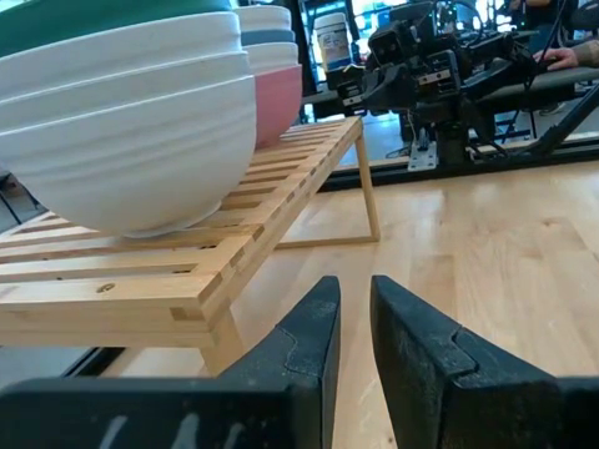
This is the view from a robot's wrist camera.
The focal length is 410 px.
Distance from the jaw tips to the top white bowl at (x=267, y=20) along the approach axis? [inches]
13.1 inches
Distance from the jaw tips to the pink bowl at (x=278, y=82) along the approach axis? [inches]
13.0 inches
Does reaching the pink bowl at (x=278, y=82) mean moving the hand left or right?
left
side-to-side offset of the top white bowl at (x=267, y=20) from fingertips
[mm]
left: 64 millimetres
